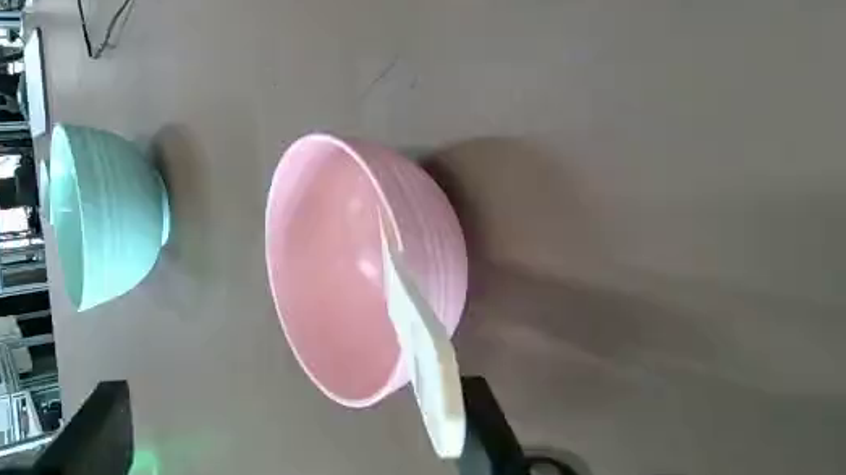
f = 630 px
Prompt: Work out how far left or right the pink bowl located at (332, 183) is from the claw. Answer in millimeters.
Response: right by 8

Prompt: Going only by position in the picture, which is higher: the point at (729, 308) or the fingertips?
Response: the point at (729, 308)

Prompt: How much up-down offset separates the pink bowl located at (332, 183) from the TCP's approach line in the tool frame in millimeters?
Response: up by 29

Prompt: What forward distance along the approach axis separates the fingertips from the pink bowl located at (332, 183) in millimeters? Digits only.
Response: 165

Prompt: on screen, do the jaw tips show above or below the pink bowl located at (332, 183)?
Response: below

